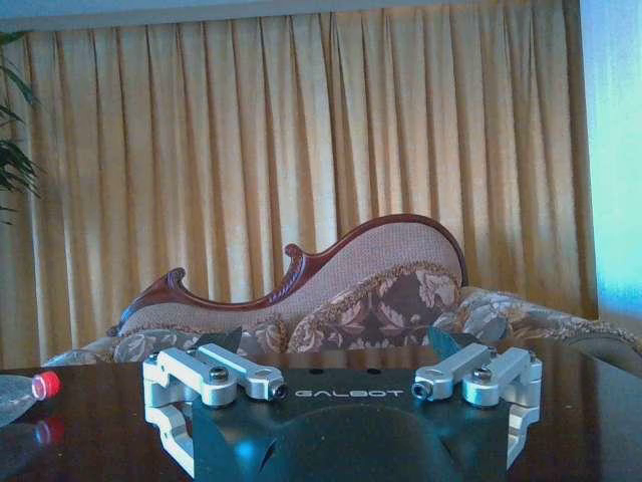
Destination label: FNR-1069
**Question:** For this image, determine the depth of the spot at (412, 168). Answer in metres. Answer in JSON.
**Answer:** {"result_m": 2.44}

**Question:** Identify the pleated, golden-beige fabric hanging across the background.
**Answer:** Curtains

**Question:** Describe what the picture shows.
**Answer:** A black and silver robot gripper faces a dark, glossy table with a clear bottle lying at the left, in front of a carved-wood floral sofa and long golden curtains.

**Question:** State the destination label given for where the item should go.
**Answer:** FNR-1069

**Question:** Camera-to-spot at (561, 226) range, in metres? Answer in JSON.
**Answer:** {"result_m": 2.43}

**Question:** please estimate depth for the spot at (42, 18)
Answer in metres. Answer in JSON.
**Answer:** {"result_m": 2.19}

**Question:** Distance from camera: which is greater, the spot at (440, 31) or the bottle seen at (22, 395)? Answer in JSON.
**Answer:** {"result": "spot at (440, 31)"}

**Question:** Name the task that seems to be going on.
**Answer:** Possibly tabletop manipulation; nothing is being held

